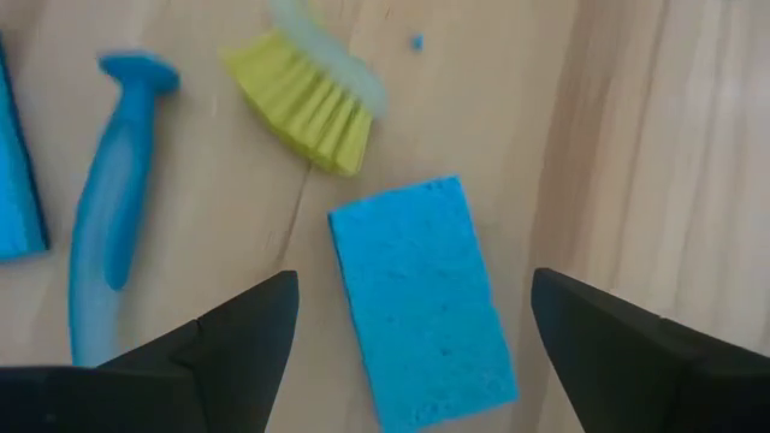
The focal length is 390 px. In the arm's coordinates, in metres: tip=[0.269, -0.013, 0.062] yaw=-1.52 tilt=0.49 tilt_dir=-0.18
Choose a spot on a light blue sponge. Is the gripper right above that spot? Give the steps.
Light blue sponge: at (422, 301)
Spot straight below the gripper: (389, 278)
Offset right in the image ≈ 0.016 m
Offset up in the image ≈ -0.010 m
Image right, in the arm's axes = (cos(yaw), sin(yaw)) = (cos(-1.52), sin(-1.52)) = (0.051, -0.999)
Image up, in the arm's axes = (-sin(yaw), cos(yaw)) = (0.999, 0.051)
Move = offset right * image right + offset up * image up = 0.016 * (0.051, -0.999) + (-0.010) * (0.999, 0.051) = (-0.009, -0.016) m
Goal = tip + move = (0.269, -0.013) + (-0.009, -0.016) = (0.260, -0.029) m
Distance to move = sqrt((-0.009)^2 + (-0.016)^2) = 0.018 m
Lined up (within 0.02 m)? 0.018 < 0.02, so yes
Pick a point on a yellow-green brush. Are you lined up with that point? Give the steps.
Yellow-green brush: at (312, 104)
Spot straight below the gripper: (389, 278)
Offset right in the image ≈ -0.034 m
Offset up in the image ≈ 0.069 m
Image right, in the arm's axes = (cos(yaw), sin(yaw)) = (cos(-1.52), sin(-1.52)) = (0.051, -0.999)
Image up, in the arm's axes = (-sin(yaw), cos(yaw)) = (0.999, 0.051)
Move = offset right * image right + offset up * image up = -0.034 * (0.051, -0.999) + 0.069 * (0.999, 0.051) = (0.067, 0.037) m
Goal = tip + move = (0.269, -0.013) + (0.067, 0.037) = (0.336, 0.024) m
Distance to move = sqrt(0.067^2 + 0.037^2) = 0.077 m
Lined up (within 0.02 m)? 0.077 >= 0.02, so no
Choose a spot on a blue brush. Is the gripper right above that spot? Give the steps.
Blue brush: at (114, 217)
Spot straight below the gripper: (389, 278)
Offset right in the image ≈ -0.109 m
Offset up in the image ≈ 0.024 m
Image right, in the arm's axes = (cos(yaw), sin(yaw)) = (cos(-1.52), sin(-1.52)) = (0.051, -0.999)
Image up, in the arm's axes = (-sin(yaw), cos(yaw)) = (0.999, 0.051)
Move = offset right * image right + offset up * image up = -0.109 * (0.051, -0.999) + 0.024 * (0.999, 0.051) = (0.018, 0.110) m
Goal = tip + move = (0.269, -0.013) + (0.018, 0.110) = (0.287, 0.097) m
Distance to move = sqrt(0.018^2 + 0.110^2) = 0.111 m
Lined up (within 0.02 m)? 0.111 >= 0.02, so no
